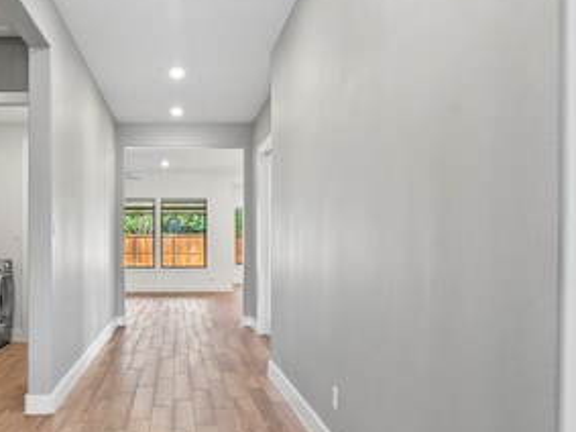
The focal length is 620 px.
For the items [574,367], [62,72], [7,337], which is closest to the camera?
[574,367]

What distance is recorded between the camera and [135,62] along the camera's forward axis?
17.0 ft

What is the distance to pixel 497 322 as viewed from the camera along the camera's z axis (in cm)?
149

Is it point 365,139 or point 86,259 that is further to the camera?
point 86,259

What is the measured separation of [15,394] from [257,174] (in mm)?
4358

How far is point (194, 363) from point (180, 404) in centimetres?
141

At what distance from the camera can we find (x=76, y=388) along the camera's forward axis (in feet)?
14.0

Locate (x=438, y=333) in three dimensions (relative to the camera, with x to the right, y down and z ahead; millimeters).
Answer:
(422, 338, 1805)

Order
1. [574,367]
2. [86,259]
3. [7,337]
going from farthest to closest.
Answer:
[7,337]
[86,259]
[574,367]

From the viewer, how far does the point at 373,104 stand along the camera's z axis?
2406 millimetres

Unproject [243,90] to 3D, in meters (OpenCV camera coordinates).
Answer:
(-0.47, -1.25, 6.30)

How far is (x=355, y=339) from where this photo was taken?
2608mm

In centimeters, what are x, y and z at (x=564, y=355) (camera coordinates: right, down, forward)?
(53, 27, 126)

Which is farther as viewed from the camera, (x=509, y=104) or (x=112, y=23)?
(x=112, y=23)

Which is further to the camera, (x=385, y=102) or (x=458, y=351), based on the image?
(x=385, y=102)

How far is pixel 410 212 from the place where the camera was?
203 centimetres

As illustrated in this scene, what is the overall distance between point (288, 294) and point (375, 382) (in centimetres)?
194

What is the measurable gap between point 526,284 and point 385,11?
1.27m

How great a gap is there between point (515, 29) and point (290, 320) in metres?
2.95

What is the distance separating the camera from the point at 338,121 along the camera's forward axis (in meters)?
2.90

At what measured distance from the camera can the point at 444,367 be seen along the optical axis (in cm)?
176

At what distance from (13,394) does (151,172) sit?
900 centimetres

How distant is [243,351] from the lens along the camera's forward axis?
6.02 metres
